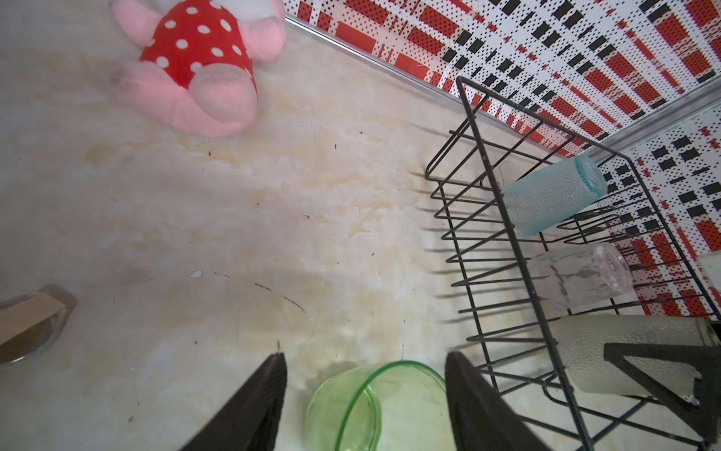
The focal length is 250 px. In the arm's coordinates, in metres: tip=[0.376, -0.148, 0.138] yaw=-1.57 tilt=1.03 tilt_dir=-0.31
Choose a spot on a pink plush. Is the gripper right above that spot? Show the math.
Pink plush: at (189, 83)
Spot straight below the gripper: (287, 370)
Offset right in the image ~ -0.108 m
Offset up in the image ~ 0.172 m
Image right, in the arm's axes = (cos(yaw), sin(yaw)) = (cos(-1.57), sin(-1.57)) = (0.001, -1.000)
Image up, in the arm's axes = (-sin(yaw), cos(yaw)) = (1.000, 0.001)
Move = offset right * image right + offset up * image up = -0.108 * (0.001, -1.000) + 0.172 * (1.000, 0.001) = (0.172, 0.108) m
New position = tip + move = (0.376, -0.148) + (0.172, 0.108) = (0.548, -0.040) m
Distance to move = sqrt(0.172**2 + 0.108**2) = 0.203 m
Lined up (within 0.02 m)? 0.203 >= 0.02, so no
